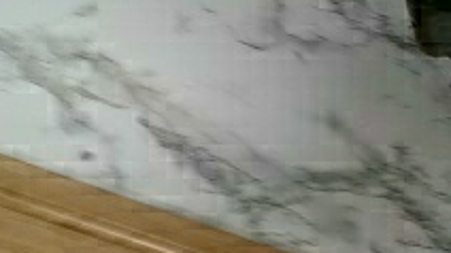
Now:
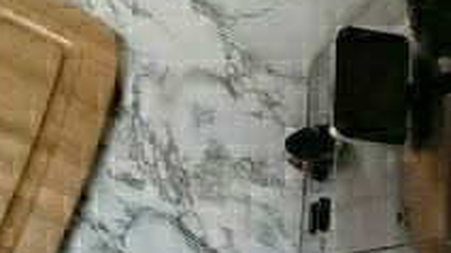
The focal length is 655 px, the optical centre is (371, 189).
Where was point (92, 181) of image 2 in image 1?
out of view
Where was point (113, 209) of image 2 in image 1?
out of view
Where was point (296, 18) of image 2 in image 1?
out of view
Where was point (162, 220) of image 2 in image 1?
out of view
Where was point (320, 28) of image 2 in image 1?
out of view
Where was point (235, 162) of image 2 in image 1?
out of view
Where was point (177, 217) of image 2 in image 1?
out of view
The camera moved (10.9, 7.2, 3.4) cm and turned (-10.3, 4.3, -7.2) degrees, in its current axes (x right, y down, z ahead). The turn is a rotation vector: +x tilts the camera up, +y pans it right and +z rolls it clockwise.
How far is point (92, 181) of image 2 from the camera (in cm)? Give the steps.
Same point in image 1: out of view, so can't triangulate
Depth ≈ 32.6 cm
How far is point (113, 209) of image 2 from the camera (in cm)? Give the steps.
Same point in image 1: out of view, so can't triangulate
Depth ≈ 32.8 cm
